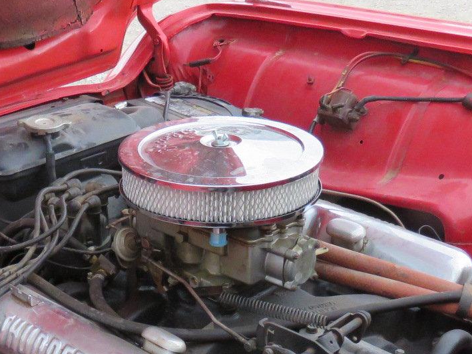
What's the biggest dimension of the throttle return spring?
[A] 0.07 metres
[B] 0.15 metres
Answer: B
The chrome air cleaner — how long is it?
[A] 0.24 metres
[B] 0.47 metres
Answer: A
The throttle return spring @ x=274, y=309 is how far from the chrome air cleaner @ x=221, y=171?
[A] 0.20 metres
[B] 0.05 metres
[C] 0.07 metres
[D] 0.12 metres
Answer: A
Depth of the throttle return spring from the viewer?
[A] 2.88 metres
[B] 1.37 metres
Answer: B
